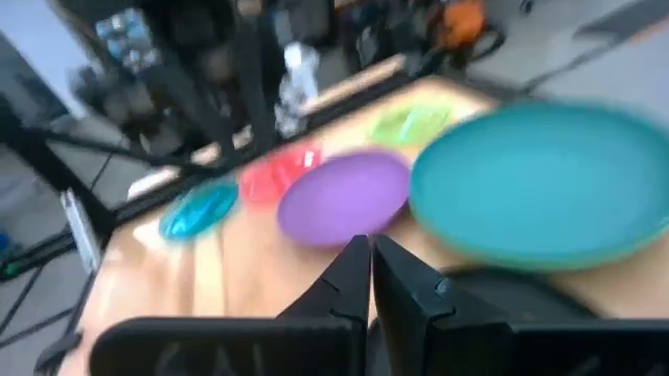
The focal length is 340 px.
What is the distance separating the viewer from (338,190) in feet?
1.658

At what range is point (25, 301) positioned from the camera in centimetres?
220.0

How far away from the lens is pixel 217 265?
48.5cm

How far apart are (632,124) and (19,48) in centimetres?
423.5

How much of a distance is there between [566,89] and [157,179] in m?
2.225

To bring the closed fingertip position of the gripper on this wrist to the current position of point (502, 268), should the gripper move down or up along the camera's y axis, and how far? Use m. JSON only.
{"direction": "down", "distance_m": 0.053}

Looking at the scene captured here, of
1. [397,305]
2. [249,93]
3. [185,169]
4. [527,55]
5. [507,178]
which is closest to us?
[397,305]

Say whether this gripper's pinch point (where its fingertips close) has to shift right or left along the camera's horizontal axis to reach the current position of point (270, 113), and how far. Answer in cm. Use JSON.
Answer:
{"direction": "left", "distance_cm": 5.5}

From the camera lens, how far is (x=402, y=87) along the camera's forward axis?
0.732m

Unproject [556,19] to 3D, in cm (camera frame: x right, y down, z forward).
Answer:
(181.8, -138.9, 275.4)

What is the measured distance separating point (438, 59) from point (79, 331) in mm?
794

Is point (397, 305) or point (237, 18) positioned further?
point (237, 18)

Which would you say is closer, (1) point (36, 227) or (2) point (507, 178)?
(2) point (507, 178)

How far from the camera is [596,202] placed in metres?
0.319

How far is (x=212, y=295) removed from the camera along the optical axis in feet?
1.447

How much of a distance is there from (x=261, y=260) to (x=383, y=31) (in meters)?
2.116

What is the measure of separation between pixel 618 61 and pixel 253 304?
2587 mm

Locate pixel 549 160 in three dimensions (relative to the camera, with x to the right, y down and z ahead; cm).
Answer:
(24.6, -3.2, 38.6)

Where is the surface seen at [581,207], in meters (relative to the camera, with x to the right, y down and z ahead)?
(0.236, 0.018, 0.322)

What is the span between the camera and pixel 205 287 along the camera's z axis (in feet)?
1.503

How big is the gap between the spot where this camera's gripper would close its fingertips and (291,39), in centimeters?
19.2

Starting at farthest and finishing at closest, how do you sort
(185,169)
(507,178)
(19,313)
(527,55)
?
1. (527,55)
2. (19,313)
3. (185,169)
4. (507,178)

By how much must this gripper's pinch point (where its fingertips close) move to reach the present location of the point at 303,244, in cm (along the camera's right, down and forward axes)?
(-5.3, 5.7, 34.7)

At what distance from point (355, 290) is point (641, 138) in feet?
1.330

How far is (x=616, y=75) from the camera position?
6.308 feet

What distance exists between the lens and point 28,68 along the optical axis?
3.062 meters

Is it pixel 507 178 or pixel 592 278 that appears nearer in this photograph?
pixel 592 278
